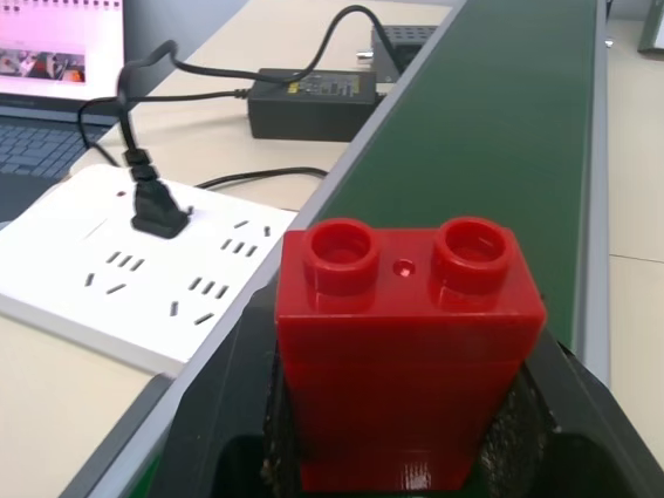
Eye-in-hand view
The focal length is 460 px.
<question>Where in the image can you see the red block?</question>
<answer>x=409, y=350</answer>
<question>Find the depth of pixel x=433, y=328. Use cm.</question>
<answer>6.1</answer>
